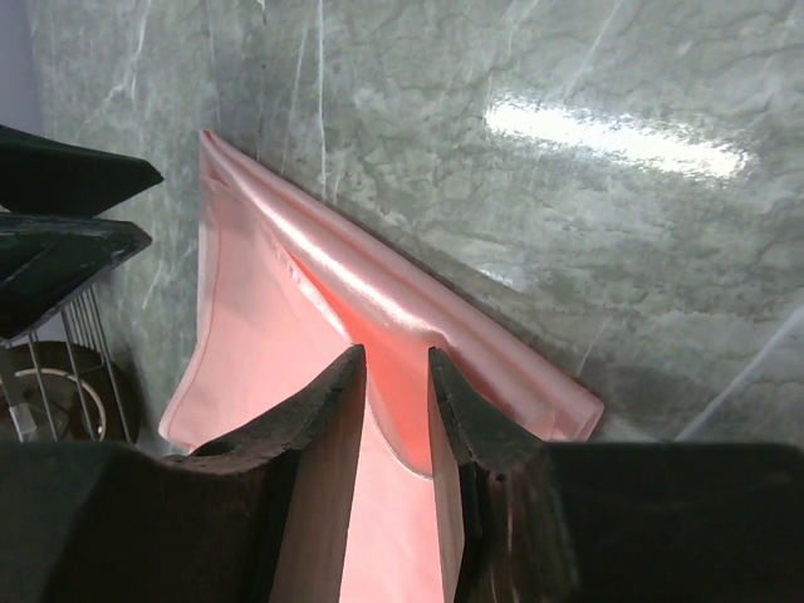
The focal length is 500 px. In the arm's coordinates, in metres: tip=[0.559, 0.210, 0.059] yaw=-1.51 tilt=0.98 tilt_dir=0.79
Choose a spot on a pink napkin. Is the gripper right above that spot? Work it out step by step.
Pink napkin: pixel (297, 285)
Where the gripper would land: (441, 345)
Error right in the picture ≈ -0.098 m
Error up in the picture ≈ 0.007 m
Picture right, in the arm's axes = (cos(yaw), sin(yaw)) = (cos(-1.51), sin(-1.51)) = (0.061, -0.998)
Picture up, in the arm's axes = (-sin(yaw), cos(yaw)) = (0.998, 0.061)
Move = error right × picture right + error up × picture up = -0.098 × (0.061, -0.998) + 0.007 × (0.998, 0.061) = (0.001, 0.098) m
Target = tip + move = (0.559, 0.210) + (0.001, 0.098) = (0.560, 0.308) m
Distance to move = √(0.001² + 0.098²) = 0.098 m
Lined up (within 0.02 m)? 0.098 ≥ 0.02, so no
